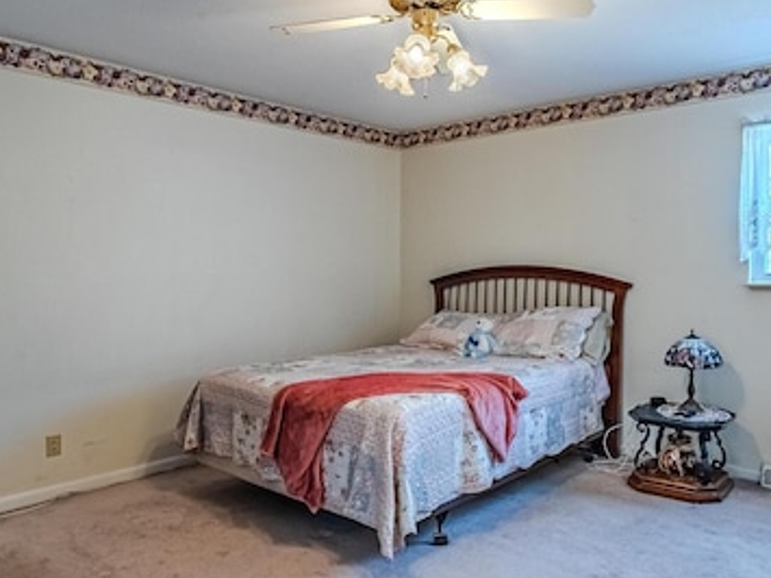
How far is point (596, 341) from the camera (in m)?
4.309
